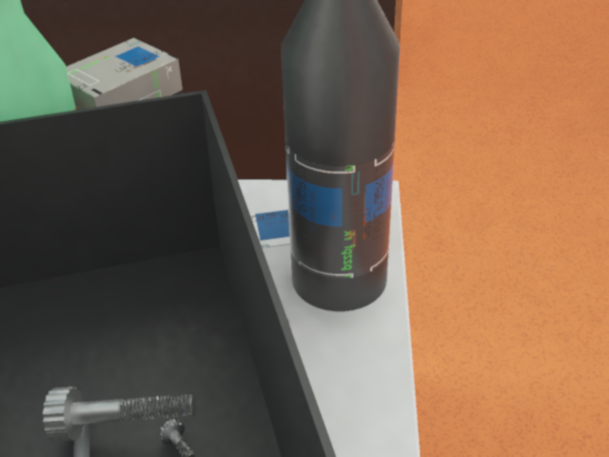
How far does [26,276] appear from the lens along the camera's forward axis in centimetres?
72.6

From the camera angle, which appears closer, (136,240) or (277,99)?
(136,240)

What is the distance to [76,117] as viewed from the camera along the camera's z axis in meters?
0.643

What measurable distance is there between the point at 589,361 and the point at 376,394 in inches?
43.29

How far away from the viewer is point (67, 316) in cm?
69.5

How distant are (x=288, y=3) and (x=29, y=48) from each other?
0.532m

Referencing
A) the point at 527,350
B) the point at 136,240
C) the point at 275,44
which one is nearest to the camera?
the point at 136,240

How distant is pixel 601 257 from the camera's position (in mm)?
1826

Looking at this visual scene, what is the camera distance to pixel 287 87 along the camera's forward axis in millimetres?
583

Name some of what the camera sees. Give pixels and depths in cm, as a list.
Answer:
- bolt [77, 413]: 56.7 cm

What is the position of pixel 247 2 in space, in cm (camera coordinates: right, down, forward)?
(-7.8, -31.3, 109.4)

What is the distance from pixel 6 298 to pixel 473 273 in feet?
4.142

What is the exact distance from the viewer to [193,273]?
0.735 metres

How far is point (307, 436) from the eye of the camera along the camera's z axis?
1.407ft

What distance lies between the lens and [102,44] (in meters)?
1.145

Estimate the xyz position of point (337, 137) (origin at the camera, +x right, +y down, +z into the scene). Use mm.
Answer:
(24, -67, 582)

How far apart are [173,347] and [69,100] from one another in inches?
8.95

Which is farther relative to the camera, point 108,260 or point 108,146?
point 108,260
